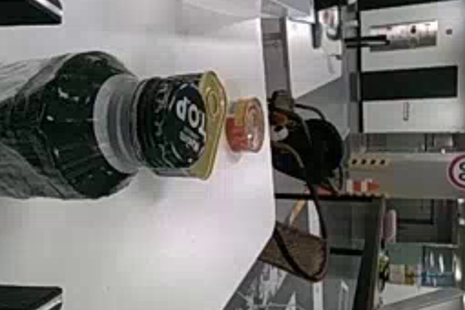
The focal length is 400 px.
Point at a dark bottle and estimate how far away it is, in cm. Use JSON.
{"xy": [48, 128], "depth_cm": 14.4}
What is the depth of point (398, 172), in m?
5.360
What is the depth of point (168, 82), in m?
0.153
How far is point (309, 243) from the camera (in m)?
1.625
